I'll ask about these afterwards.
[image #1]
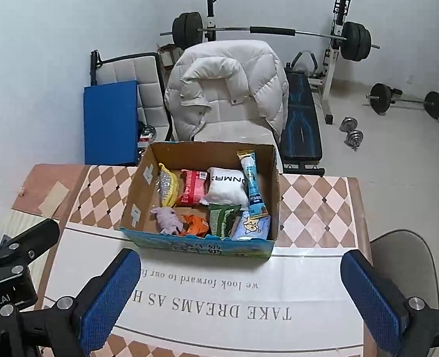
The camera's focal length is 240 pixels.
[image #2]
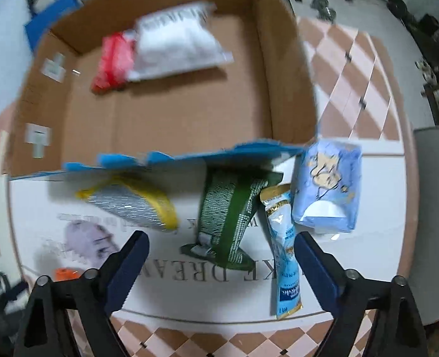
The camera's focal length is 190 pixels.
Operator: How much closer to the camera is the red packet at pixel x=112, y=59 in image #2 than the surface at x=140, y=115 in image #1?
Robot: 41 inches
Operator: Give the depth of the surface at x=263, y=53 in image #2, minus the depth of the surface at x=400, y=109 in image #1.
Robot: -66 inches
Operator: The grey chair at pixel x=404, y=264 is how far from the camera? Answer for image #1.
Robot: about 15 inches
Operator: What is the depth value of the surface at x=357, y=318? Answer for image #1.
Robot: about 16 inches
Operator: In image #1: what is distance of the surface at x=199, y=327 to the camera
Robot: about 17 inches
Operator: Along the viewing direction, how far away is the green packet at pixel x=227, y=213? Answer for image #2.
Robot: about 8 inches
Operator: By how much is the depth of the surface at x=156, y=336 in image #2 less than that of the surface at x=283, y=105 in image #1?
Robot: 36 inches
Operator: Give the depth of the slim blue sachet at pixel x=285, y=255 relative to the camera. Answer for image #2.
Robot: about 7 inches
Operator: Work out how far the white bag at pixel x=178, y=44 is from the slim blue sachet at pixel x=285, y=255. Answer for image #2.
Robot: about 10 inches
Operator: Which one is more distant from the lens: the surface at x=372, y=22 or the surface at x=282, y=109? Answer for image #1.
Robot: the surface at x=372, y=22
